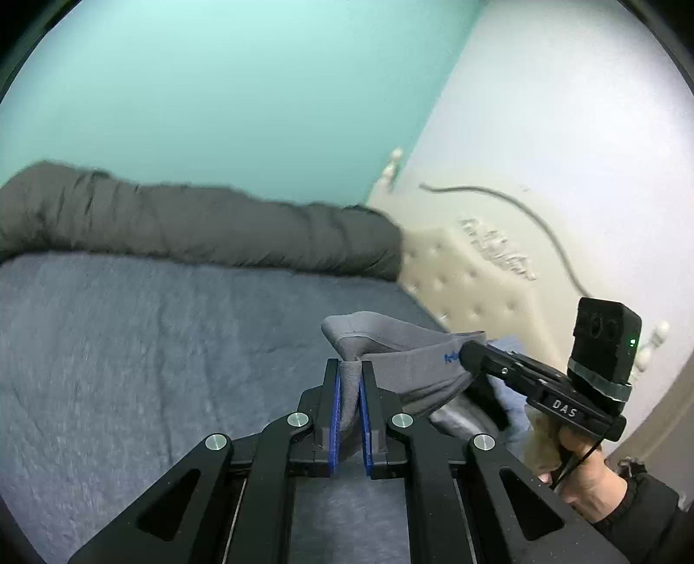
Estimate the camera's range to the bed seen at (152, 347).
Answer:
~0.449 m.
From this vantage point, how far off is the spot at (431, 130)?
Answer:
~1.169 m.
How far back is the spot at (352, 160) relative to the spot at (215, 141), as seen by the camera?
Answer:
~0.352 m.
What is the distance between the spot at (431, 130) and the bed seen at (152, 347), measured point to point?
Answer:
~1.484 m.
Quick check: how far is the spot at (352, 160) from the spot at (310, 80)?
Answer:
~0.452 m.
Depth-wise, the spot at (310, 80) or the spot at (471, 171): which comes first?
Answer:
The spot at (310, 80).
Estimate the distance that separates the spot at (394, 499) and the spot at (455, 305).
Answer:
~0.750 m.
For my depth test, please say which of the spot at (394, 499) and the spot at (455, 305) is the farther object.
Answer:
The spot at (455, 305).
